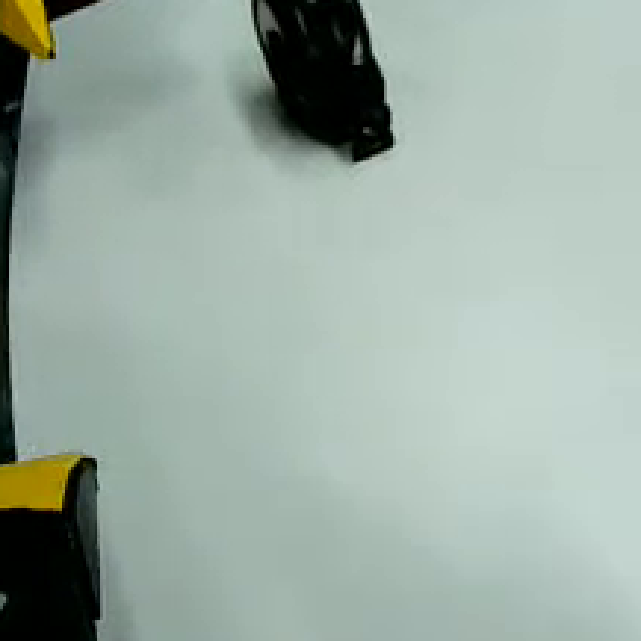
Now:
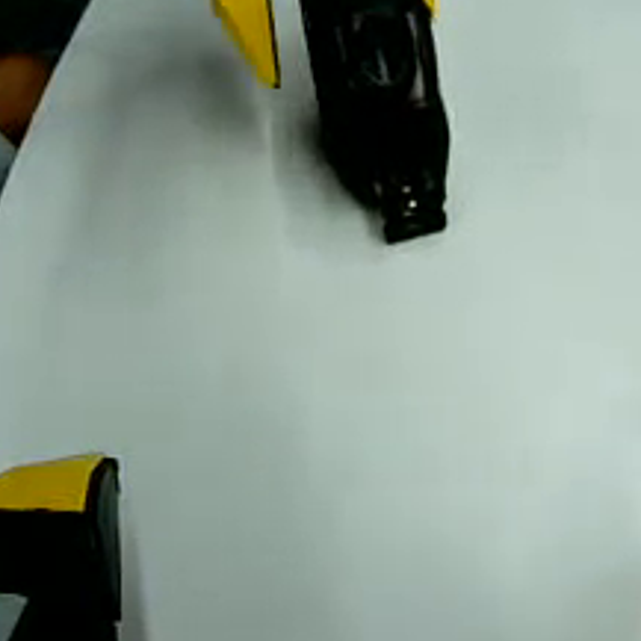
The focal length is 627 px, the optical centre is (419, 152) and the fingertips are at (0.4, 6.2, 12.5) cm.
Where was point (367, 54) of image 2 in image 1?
[326, 25]
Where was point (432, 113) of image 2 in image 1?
[369, 68]
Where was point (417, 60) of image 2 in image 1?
[356, 29]
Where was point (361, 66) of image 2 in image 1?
[323, 33]
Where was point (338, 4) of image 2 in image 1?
out of view
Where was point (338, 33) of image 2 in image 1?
[298, 14]
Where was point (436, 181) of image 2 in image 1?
[384, 121]
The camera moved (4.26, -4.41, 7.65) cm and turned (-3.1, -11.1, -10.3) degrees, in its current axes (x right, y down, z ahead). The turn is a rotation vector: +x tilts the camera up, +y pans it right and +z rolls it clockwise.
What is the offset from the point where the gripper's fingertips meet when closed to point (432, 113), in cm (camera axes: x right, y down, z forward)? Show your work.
Match in image 1: (369, 68)
Lens distortion: small
With the camera's turn undone = (369, 68) rotated by (3.1, 11.1, 10.3) degrees = (510, 36)
Shift in x = 510 - 432 = 78 px
Pixels from centre = 510 - 419 = 91 px
Depth = (focal length * move right - pixels from centre * move ahead) / shift = (627 * 4.26 - 91 * 7.65) / 78 = (2671.02 - 696.15) / 78 = 1974.87 / 78 = 25.3 cm
Right of the camera = (x - centre x) * depth / focal length = (432 - 419) * 25.3 / 627 = 0.5 cm
Down from the camera = (y - centre y) * depth / focal length = (113 - 152) * 25.3 / 627 = -1.6 cm
From the fingertips = (right, down, depth) - fingertips = (0.5, -1.6, 25.3) - (0.4, 6.2, 12.5) = (0.1, -7.8, 12.8) cm
Would closing now pinch that exact spot? no
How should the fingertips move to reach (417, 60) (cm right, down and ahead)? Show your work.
Match in image 1: (356, 29)
Lens distortion: small
With the camera's turn undone = (356, 29) rotated by (3.1, 11.1, 10.3) degrees = (504, -5)
Shift in x = 504 - 417 = 87 px
Pixels from centre = 504 - 419 = 85 px
Depth = (focal length * move right - pixels from centre * move ahead) / shift = (627 * 4.26 - 85 * 7.65) / 87 = (2671.02 - 650.25) / 87 = 2020.77 / 87 = 23.2 cm
Right of the camera = (x - centre x) * depth / focal length = (417 - 419) * 23.2 / 627 = -0.1 cm
Down from the camera = (y - centre y) * depth / focal length = (60 - 152) * 23.2 / 627 = -3.4 cm
From the fingertips = (right, down, depth) - fingertips = (-0.1, -3.4, 23.2) - (0.4, 6.2, 12.5) = (-0.5, -9.6, 10.7) cm
Would closing now pinch that exact spot? no
